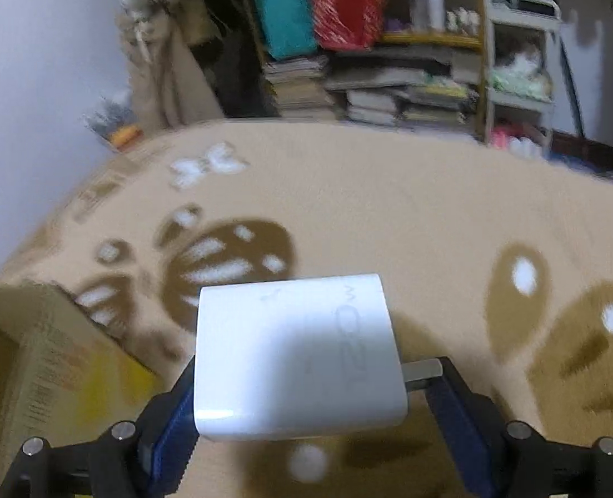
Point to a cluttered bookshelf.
x=377, y=13
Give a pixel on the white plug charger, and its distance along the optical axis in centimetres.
x=297, y=352, 9.7cm
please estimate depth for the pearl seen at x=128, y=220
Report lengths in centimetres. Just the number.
Not in frame
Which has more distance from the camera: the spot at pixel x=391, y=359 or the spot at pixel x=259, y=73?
spot at pixel x=259, y=73
